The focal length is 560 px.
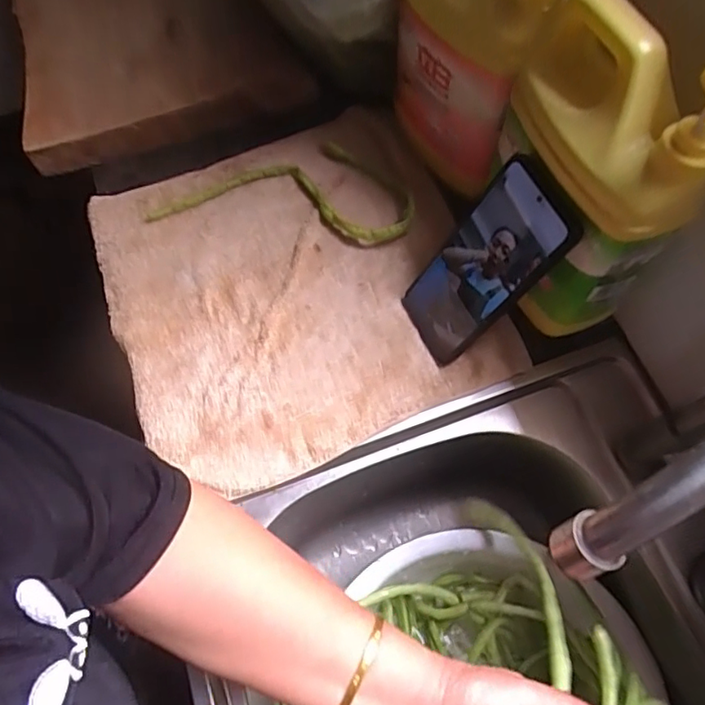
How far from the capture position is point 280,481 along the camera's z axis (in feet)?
1.454

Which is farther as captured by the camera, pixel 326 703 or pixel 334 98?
pixel 334 98

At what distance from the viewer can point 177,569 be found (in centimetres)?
29.0

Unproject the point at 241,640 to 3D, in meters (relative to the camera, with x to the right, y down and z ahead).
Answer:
(-0.059, 0.153, 0.296)

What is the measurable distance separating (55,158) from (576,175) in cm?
47.9

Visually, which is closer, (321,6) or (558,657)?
(558,657)

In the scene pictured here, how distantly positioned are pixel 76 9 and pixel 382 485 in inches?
27.40

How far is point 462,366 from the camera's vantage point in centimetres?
46.9

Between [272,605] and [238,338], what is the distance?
0.809ft

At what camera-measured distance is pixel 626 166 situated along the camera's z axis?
31.7 centimetres

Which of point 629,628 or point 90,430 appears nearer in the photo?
point 90,430

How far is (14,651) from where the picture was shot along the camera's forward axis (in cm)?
20.2

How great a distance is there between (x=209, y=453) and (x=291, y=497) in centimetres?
7.6

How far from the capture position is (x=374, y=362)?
475mm

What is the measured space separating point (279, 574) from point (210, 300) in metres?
0.272

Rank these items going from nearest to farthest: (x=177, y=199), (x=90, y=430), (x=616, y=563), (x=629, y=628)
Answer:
(x=616, y=563) < (x=90, y=430) < (x=629, y=628) < (x=177, y=199)

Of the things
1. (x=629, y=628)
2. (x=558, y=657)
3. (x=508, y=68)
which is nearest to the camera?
(x=558, y=657)

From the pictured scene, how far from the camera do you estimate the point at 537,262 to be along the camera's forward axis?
37.6cm

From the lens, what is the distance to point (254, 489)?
442mm

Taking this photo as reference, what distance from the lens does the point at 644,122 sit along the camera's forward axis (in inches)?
12.33

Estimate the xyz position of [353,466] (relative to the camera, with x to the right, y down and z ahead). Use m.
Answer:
(0.001, 0.095, 0.463)

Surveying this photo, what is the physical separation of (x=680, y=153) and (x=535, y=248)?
0.328 feet

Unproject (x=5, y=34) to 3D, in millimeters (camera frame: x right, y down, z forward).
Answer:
(-466, -426, 747)
